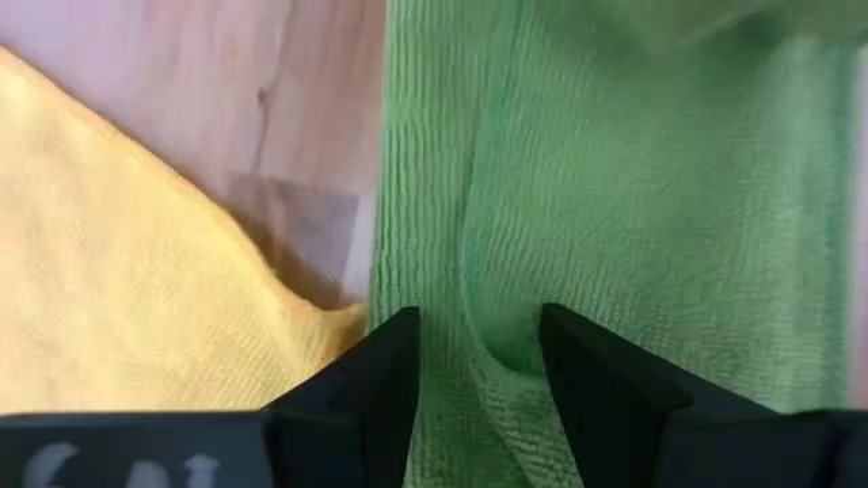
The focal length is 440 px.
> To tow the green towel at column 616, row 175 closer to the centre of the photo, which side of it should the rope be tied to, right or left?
Left
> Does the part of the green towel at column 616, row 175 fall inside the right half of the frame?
Yes
